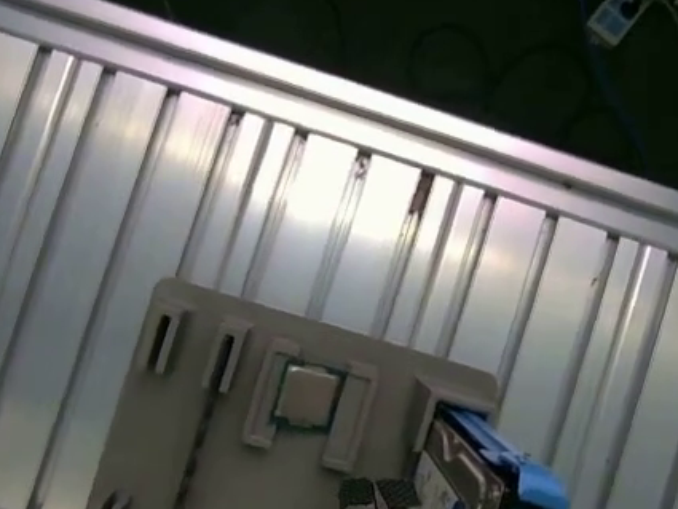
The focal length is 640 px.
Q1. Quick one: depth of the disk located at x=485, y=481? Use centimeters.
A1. 23.6 cm

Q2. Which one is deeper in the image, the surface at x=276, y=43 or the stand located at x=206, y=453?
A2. The surface at x=276, y=43

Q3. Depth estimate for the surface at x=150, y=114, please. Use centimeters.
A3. 37.5 cm

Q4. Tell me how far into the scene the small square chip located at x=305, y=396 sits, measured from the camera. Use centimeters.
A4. 35.6 cm

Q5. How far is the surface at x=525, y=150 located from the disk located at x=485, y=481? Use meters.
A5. 0.215 m

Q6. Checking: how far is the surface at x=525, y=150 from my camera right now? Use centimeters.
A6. 38.2 cm

